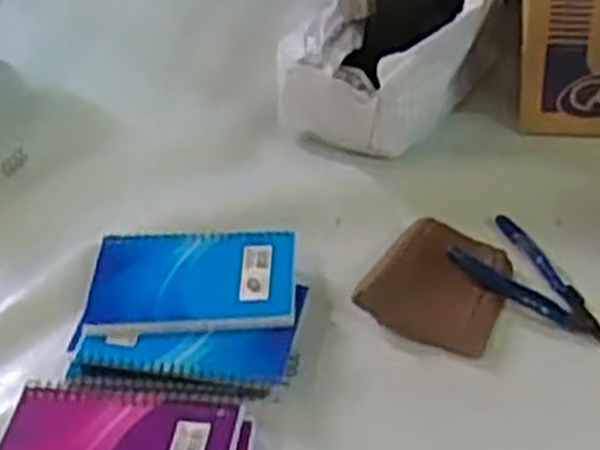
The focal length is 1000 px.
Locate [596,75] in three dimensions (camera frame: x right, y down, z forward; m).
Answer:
(0.227, -0.114, 0.739)

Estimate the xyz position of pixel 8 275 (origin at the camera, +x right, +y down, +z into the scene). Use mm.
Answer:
(-199, 34, 716)

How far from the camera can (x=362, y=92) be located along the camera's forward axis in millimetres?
725

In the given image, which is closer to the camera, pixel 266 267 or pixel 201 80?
pixel 266 267

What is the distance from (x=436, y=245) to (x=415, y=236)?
16mm

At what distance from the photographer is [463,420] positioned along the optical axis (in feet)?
1.95

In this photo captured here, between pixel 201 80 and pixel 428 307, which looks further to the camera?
pixel 201 80

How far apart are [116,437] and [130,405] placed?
26 mm

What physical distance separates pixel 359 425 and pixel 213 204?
232 millimetres

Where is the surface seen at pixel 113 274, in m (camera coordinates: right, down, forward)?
(-0.121, 0.032, 0.677)

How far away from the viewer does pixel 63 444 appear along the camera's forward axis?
0.58 meters

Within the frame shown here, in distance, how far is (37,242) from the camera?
735 millimetres

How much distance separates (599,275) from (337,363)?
19.0 centimetres

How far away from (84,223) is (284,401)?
20.7cm

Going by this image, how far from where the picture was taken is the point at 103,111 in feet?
2.79

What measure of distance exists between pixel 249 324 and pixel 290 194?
0.13m

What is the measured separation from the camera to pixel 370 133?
0.75 m

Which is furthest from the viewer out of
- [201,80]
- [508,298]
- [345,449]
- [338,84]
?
[201,80]

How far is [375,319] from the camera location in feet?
2.12

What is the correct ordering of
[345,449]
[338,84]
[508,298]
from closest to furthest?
[345,449], [508,298], [338,84]

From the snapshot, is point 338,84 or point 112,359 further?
point 338,84

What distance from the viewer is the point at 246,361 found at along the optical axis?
2.061 ft

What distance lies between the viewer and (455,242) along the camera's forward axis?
0.69 metres
